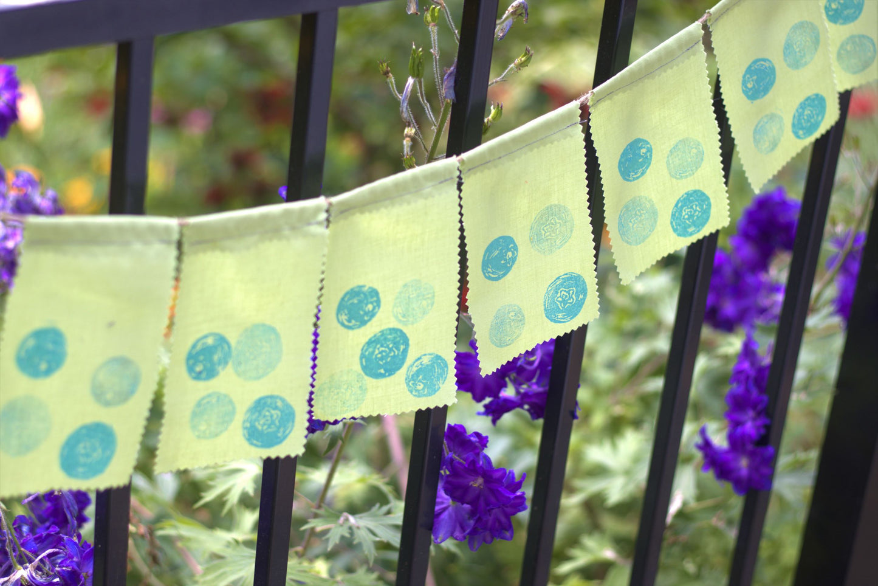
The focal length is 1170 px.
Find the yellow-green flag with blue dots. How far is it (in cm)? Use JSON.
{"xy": [242, 335], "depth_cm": 65.3}
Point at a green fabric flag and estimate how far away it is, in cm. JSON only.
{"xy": [528, 236], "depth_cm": 74.6}
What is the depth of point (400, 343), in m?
0.715
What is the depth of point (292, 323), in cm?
66.4
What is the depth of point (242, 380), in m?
0.662
